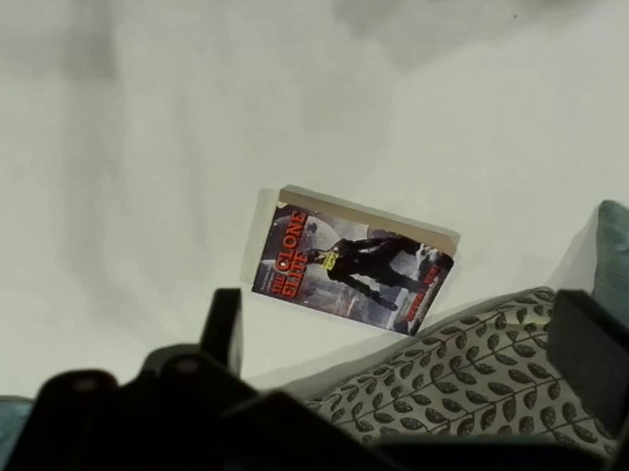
> Say how far the book seen at (355, 266) is from the white couch seat seen at (155, 187).
a. 20.3 cm
b. 7.9 cm
c. 4.9 cm
d. 12.7 cm
a
> Say the depth of the book seen at (355, 266).
a. 91.0 cm
b. 52.6 cm
b
> How far from the spot at pixel (51, 163) is the spot at pixel (56, 317)?
a. 9.2 cm
b. 5.0 cm
c. 17.1 cm
c
